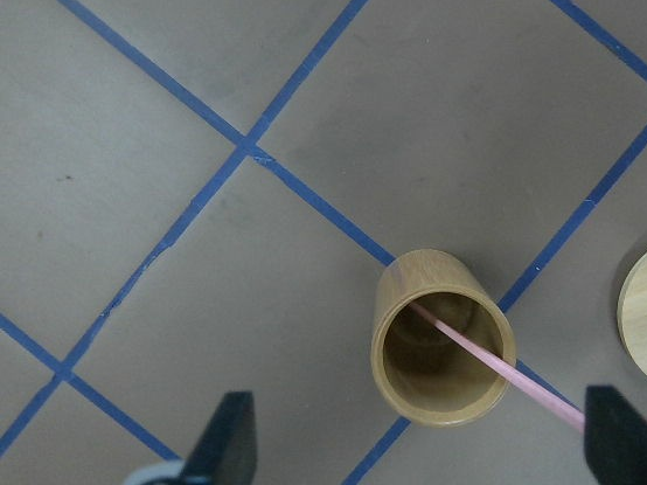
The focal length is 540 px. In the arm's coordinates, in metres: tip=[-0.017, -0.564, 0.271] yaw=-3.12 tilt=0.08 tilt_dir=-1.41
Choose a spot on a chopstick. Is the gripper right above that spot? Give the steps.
Chopstick: at (503, 366)
Going straight down, the gripper lands at: (402, 307)
Offset right in the picture ≈ 0.055 m
Offset up in the picture ≈ -0.033 m
Picture right, in the arm's axes = (cos(yaw), sin(yaw)) = (cos(-3.12), sin(-3.12)) = (-1.000, -0.022)
Picture up, in the arm's axes = (-sin(yaw), cos(yaw)) = (0.022, -1.000)
Move = offset right · picture right + offset up · picture up = 0.055 · (-1.000, -0.022) + (-0.033) · (0.022, -1.000) = (-0.056, 0.032) m
New position = tip + move = (-0.017, -0.564) + (-0.056, 0.032) = (-0.073, -0.532) m
Distance to move = √((-0.056)² + 0.032²) = 0.064 m
Lined up (within 0.02 m)? 0.064 ≥ 0.02, so no
